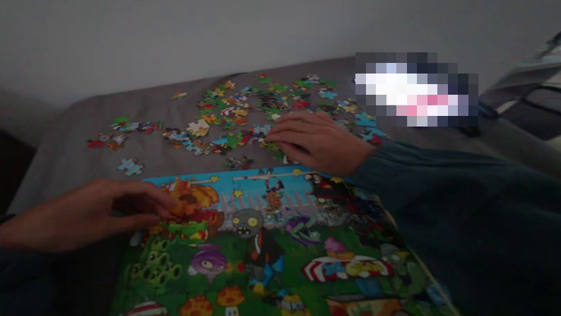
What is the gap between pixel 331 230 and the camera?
28.3 centimetres

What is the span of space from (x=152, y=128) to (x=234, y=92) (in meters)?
0.17

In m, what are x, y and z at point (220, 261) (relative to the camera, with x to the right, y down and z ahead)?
(-0.061, 0.134, 0.249)

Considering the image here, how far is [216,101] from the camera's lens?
0.39m

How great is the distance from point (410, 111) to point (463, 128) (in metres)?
0.07

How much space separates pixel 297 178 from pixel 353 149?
8.4cm

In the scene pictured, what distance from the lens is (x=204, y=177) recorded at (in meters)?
0.30

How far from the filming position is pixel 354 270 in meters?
0.27

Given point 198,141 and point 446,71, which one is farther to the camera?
point 446,71

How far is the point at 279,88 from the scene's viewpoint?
0.42 m

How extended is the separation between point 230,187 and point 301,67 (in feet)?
1.17

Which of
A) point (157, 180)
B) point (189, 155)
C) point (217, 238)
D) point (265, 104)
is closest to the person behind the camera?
point (217, 238)

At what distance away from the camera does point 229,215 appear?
0.912ft

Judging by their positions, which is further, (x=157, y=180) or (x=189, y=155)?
(x=189, y=155)

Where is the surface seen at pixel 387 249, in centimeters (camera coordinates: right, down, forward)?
(9.7, 11.2, 28.0)

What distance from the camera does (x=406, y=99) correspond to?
1.327 feet

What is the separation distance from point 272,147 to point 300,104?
12.9 cm

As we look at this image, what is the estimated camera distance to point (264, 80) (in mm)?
428

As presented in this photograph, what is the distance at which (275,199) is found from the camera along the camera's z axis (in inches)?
11.76

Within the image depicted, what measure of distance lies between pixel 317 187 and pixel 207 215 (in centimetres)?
13.9

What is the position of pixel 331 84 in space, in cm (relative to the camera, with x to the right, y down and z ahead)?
(9.6, -18.3, 43.4)

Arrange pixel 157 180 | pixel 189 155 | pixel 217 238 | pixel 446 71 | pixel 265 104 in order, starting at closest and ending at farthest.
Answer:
pixel 217 238 < pixel 157 180 < pixel 189 155 < pixel 265 104 < pixel 446 71

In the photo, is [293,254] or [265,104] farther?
[265,104]
